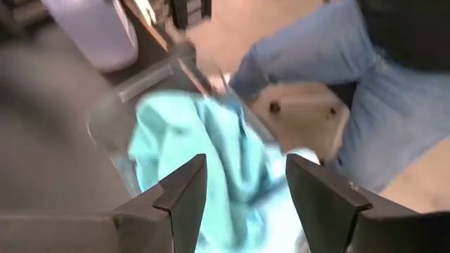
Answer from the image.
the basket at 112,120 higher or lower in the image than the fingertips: Higher.
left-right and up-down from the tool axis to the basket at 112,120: Left by 19.2cm and down by 5.5cm.
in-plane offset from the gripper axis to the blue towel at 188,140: Left by 4.9cm and down by 3.5cm.
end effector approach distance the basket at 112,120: 24.6cm.
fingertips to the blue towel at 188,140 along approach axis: 11.7cm.
